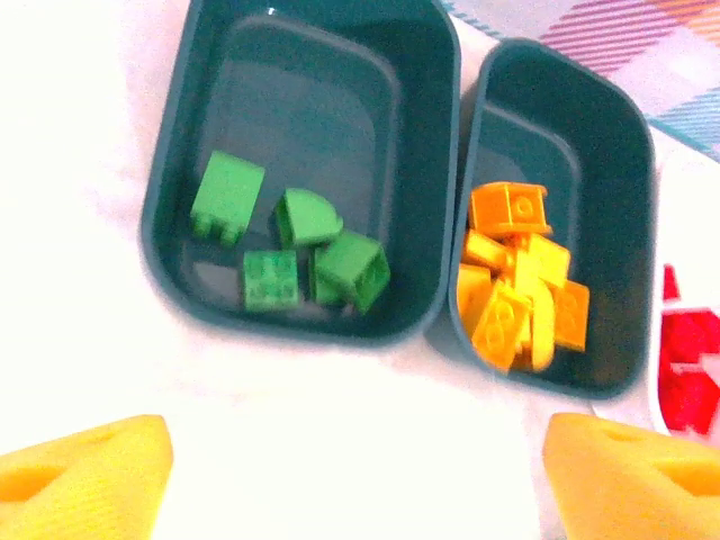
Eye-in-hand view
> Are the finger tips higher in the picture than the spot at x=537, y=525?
yes
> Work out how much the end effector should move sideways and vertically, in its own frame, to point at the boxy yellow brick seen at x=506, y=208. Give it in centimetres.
right: 10.8, down: 2.5
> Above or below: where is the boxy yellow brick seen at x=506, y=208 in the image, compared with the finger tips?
above
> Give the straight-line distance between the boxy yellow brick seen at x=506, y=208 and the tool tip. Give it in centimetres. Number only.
25.7
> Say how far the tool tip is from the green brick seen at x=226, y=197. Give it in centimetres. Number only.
18.9
